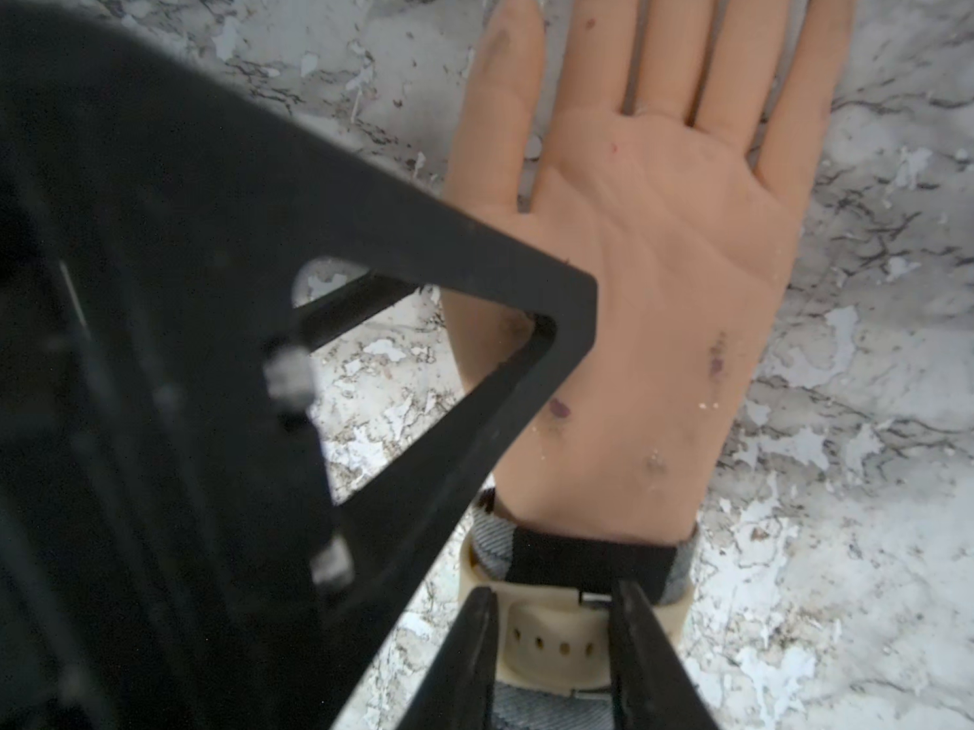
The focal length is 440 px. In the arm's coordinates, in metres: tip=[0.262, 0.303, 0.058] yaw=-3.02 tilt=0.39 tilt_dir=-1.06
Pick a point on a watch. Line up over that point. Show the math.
Watch: pixel (550, 642)
Going straight down, the gripper lands at: (569, 509)
Error right in the picture ≈ 0.003 m
Error up in the picture ≈ -0.003 m
Picture right, in the arm's axes = (cos(yaw), sin(yaw)) = (cos(-3.02), sin(-3.02)) = (-0.993, -0.121)
Picture up, in the arm's axes = (-sin(yaw), cos(yaw)) = (0.121, -0.993)
Move = error right * picture right + error up * picture up = 0.003 * (-0.993, -0.121) + (-0.003) * (0.121, -0.993) = (-0.003, 0.003) m
Target = tip + move = (0.262, 0.303) + (-0.003, 0.003) = (0.259, 0.306) m
Distance to move = sqrt((-0.003)^2 + 0.003^2) = 0.004 m
Lined up before moving (within 0.02 m)? 0.004 < 0.02, so yes
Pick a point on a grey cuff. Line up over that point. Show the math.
Grey cuff: pixel (554, 714)
Going straight down, the gripper lands at: (569, 509)
Error right in the picture ≈ 0.003 m
Error up in the picture ≈ -0.018 m
Picture right, in the arm's axes = (cos(yaw), sin(yaw)) = (cos(-3.02), sin(-3.02)) = (-0.993, -0.121)
Picture up, in the arm's axes = (-sin(yaw), cos(yaw)) = (0.121, -0.993)
Move = error right * picture right + error up * picture up = 0.003 * (-0.993, -0.121) + (-0.018) * (0.121, -0.993) = (-0.005, 0.018) m
Target = tip + move = (0.262, 0.303) + (-0.005, 0.018) = (0.257, 0.321) m
Distance to move = sqrt((-0.005)^2 + 0.018^2) = 0.019 m
Lined up before moving (within 0.02 m)? 0.019 < 0.02, so yes
